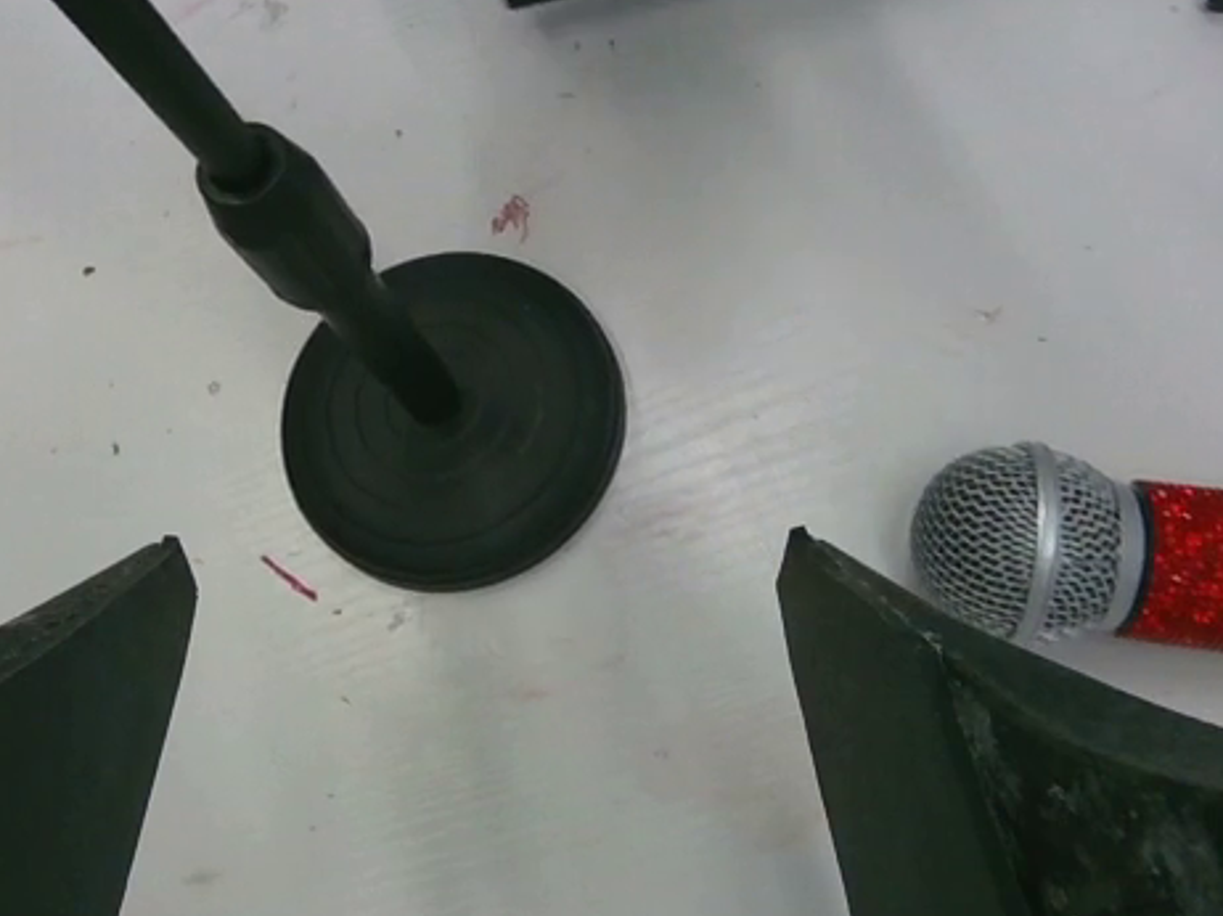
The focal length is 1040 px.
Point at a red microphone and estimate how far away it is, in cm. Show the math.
Position in the image: (1033, 544)
Opposite edges: (1135, 637), (1147, 484)
Apparent size = sqrt((1147 - 1135)**2 + (637 - 484)**2) = 153 px
True size ~ 3.7 cm
Distance = focal length * true size / apparent size = 1040 * 3.7 / 153 = 25.2 cm
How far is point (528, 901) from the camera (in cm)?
28.3
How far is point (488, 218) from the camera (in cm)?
35.6
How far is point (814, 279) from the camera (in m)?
0.32
